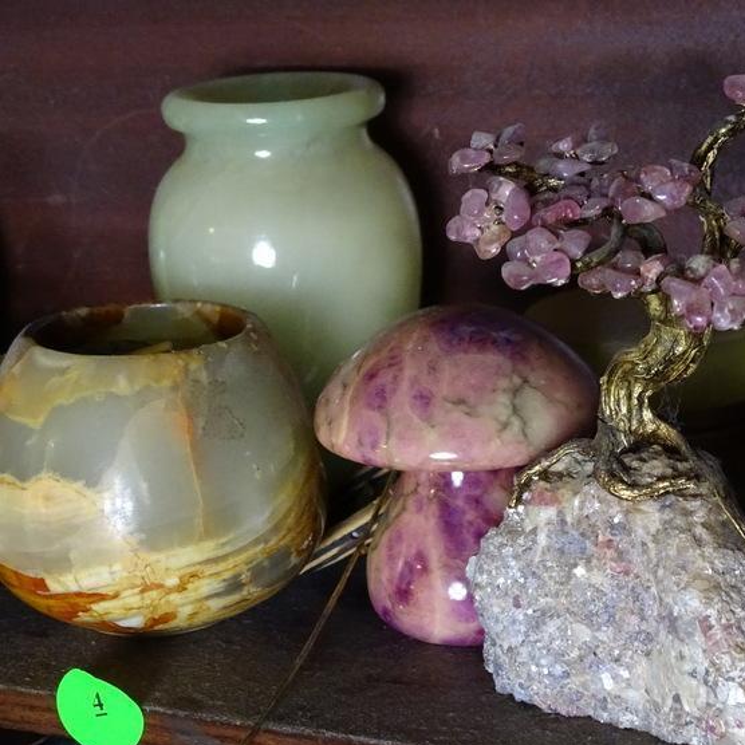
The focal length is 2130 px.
Query: How broad is the alabaster mushroom seen at <448, 448>? A rough figure will do.
Result: 7 centimeters
Query: how wide the green jade vase is? A rough figure will do.
Result: 8 centimeters
Query: Would you say the green jade vase or the gray rock seen at <654, 625> is farther from the camera?
Result: The green jade vase
Query: Distance from the gray rock seen at <654, 625> to the alabaster mushroom seen at <448, 448>? A rough figure will do.
Result: 7 centimeters
